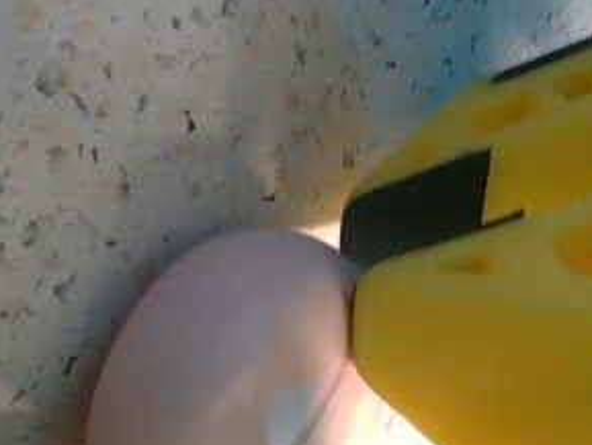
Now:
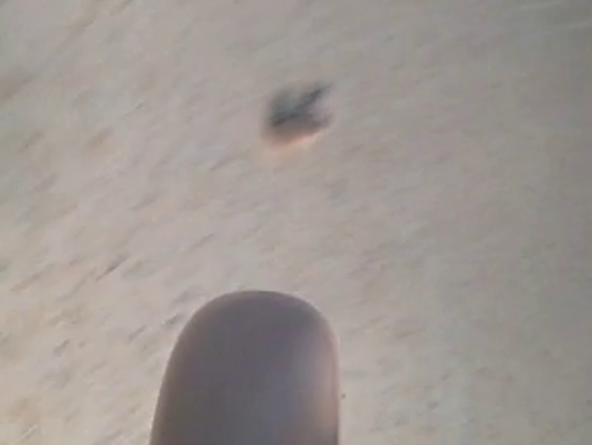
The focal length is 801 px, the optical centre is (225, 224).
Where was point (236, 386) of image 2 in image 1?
moved
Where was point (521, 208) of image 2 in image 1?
out of view
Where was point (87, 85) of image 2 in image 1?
hidden
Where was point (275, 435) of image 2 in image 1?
moved
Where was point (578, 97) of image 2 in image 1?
out of view
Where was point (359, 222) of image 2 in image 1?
out of view
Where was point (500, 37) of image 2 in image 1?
out of view
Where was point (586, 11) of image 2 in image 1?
out of view
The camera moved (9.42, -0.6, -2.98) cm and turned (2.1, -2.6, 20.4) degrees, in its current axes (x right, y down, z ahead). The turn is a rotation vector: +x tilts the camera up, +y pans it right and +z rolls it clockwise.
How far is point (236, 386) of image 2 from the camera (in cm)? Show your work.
Match in image 1: it moved, so can't triangulate
Estimated depth: about 8.0 cm
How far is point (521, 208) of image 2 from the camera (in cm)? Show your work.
Match in image 1: out of view, so can't triangulate
Estimated depth: about 42.3 cm
